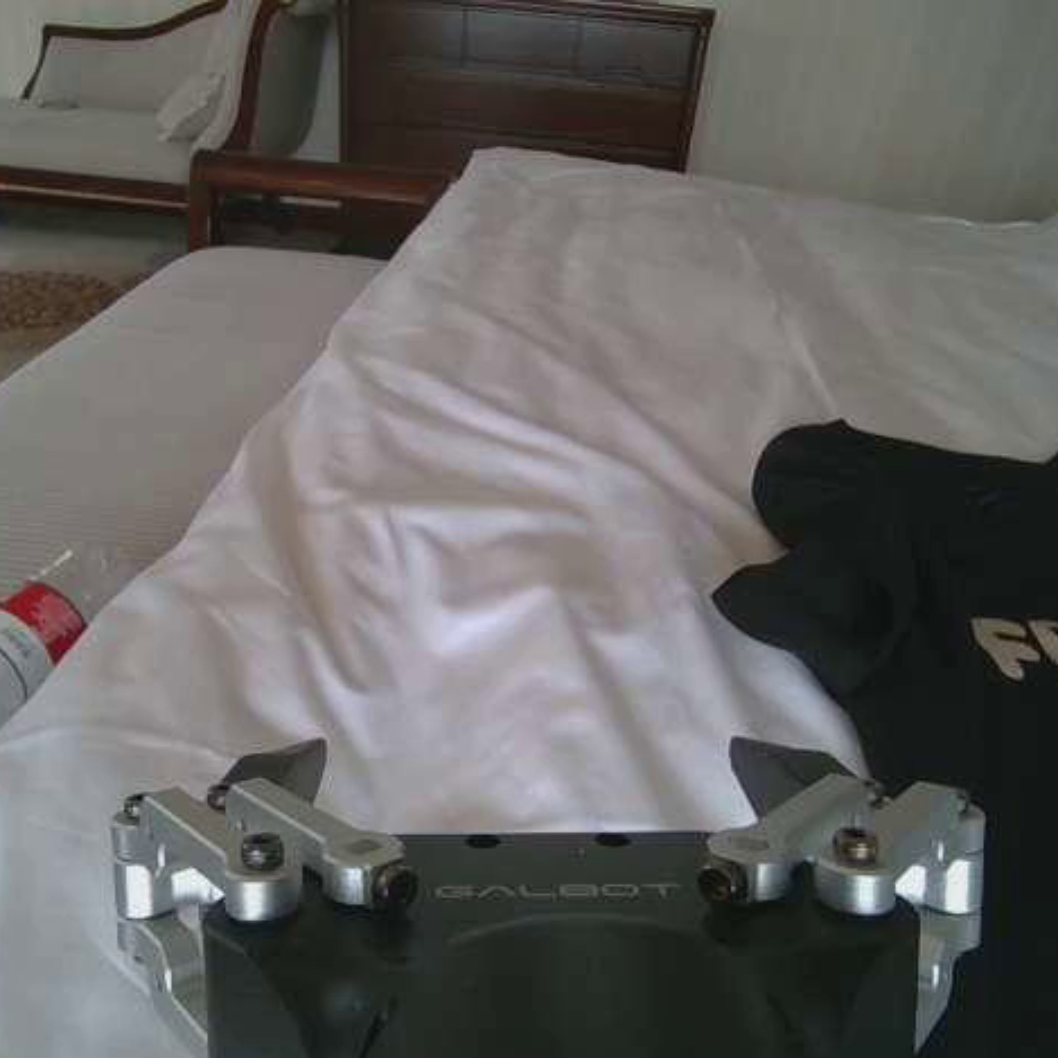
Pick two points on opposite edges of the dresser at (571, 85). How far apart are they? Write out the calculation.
Physical size ≈ 113.2 cm
Opposite edges: (344, 85), (700, 85)
Size in pixels = 700 - 344 = 356 px
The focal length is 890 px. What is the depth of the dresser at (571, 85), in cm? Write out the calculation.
Distance from the camera = focal length * physical size / size in pixels = 890 * 113.2 / 356 = 283.0 cm
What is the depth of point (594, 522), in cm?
50.6
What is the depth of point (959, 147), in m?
3.210
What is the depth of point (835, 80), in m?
3.138
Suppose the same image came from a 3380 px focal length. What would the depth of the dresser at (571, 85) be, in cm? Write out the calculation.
Distance from the camera = focal length * physical size / size in pixels = 3380 * 113.2 / 356 = 1074.8 cm
